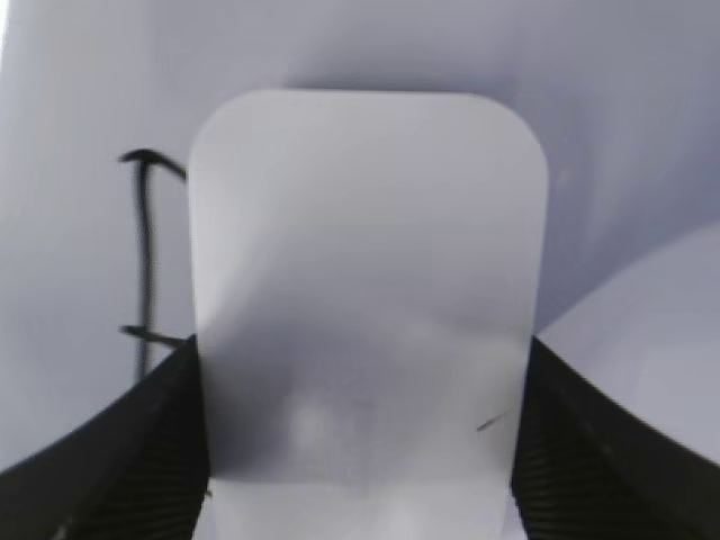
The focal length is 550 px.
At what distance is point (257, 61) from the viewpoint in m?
0.112

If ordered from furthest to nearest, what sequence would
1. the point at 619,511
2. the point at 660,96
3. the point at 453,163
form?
1. the point at 660,96
2. the point at 453,163
3. the point at 619,511

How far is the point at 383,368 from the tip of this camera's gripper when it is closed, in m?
0.021

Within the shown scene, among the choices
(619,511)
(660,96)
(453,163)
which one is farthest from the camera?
(660,96)

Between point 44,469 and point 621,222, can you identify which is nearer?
point 44,469

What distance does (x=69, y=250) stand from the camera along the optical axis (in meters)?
0.131

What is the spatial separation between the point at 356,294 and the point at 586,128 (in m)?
0.060

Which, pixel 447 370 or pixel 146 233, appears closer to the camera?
pixel 447 370

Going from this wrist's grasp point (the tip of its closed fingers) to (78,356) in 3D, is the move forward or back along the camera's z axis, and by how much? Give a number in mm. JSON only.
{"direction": "forward", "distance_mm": 22}

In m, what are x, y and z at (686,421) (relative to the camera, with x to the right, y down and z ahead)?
(0.082, 0.044, 0.141)

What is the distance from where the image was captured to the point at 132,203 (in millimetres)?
126

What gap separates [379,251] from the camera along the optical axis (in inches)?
3.72

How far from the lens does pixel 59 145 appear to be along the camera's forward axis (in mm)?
121

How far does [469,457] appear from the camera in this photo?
4.21 inches

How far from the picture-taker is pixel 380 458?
0.108m

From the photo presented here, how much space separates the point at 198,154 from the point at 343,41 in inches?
1.52

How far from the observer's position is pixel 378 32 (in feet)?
0.356

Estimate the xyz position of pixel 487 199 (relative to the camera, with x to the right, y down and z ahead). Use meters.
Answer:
(0.021, -0.008, 0.091)

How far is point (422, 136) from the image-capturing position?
0.293ft

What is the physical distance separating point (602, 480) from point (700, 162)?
0.075 metres

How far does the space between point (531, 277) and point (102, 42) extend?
0.095 m

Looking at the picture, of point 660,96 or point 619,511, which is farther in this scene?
point 660,96

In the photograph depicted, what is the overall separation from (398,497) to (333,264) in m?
0.051

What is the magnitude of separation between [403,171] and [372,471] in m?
0.060

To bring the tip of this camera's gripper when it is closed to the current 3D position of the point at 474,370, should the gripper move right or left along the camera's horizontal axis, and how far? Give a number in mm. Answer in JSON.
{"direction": "right", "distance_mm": 21}

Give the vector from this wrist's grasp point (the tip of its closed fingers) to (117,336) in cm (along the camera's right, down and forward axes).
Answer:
(-6.1, -0.3, 1.9)

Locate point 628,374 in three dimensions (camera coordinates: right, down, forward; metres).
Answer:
(0.065, 0.031, 0.137)
